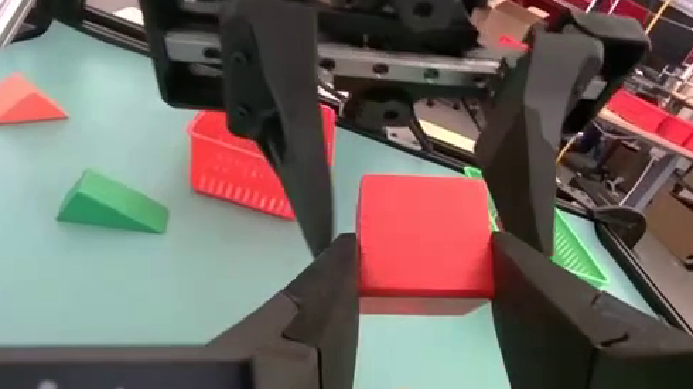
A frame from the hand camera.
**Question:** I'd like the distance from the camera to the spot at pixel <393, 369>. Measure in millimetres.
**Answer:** 298 mm.

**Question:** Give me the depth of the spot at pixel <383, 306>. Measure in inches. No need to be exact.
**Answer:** 4 in.

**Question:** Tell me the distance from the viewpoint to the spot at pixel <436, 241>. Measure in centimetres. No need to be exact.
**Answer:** 10 cm.

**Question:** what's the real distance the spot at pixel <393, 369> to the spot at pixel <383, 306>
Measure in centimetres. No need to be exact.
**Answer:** 21 cm.

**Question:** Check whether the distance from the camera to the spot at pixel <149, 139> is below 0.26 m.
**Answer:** No.

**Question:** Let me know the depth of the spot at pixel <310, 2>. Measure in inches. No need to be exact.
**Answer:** 6 in.

